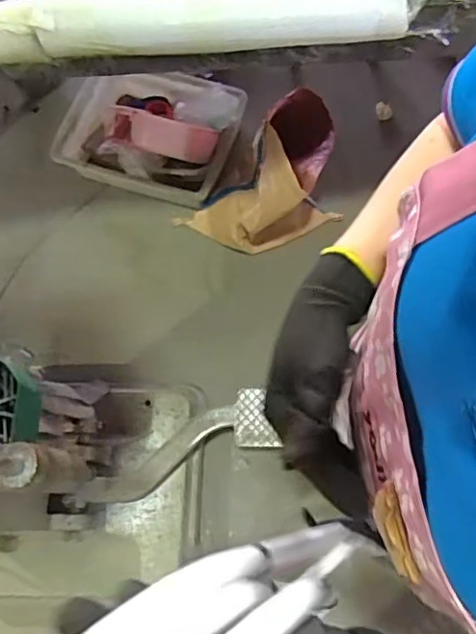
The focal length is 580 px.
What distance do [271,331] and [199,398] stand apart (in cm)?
31.8

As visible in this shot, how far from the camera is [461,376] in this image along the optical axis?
233 mm

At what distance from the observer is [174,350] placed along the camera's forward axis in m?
1.654

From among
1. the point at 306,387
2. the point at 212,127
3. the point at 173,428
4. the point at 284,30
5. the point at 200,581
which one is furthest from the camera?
the point at 212,127

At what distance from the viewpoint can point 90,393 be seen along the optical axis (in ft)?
4.253

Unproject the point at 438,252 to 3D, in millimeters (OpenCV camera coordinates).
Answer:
(91, -29, 255)

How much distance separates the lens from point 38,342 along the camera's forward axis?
5.403ft

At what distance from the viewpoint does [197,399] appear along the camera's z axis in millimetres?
1479

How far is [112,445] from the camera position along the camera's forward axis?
1373 millimetres

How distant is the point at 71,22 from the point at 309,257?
1.007 metres

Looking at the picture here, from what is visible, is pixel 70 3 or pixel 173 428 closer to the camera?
pixel 70 3

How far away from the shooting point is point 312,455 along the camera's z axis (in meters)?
0.345

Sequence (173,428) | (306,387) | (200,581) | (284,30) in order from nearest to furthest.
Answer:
(200,581)
(306,387)
(284,30)
(173,428)

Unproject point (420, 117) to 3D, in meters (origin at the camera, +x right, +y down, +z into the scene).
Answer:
(0.569, -0.623, 1.739)

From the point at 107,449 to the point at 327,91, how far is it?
3.918ft

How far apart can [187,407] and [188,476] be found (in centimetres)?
16.3

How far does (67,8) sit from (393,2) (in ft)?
1.413

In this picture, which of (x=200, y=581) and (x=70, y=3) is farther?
(x=70, y=3)

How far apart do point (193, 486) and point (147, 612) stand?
3.754 ft

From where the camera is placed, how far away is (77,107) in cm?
177.3

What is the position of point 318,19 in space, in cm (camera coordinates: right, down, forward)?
(10.7, -39.6, 74.9)

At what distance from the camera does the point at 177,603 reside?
0.979ft
